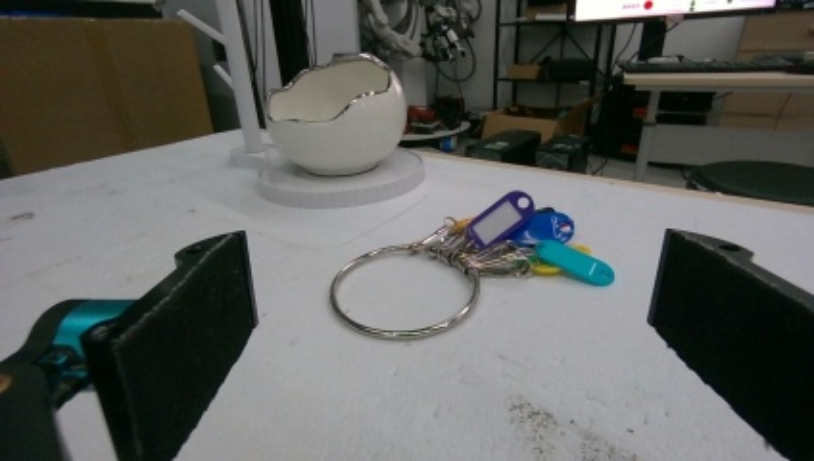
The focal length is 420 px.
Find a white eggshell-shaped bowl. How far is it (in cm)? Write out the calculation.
Location: (358, 139)
Edge pixels: (276, 148), (401, 90)
Size in the image = sqrt((401 - 276)^2 + (148 - 90)^2) = 138 px
True size ≈ 12.6 cm
Depth = focal length * true size / size in the image = 420 * 12.6 / 138 = 38.3 cm
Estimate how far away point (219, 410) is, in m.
0.165
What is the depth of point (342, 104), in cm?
43.8
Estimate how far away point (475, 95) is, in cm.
351.4
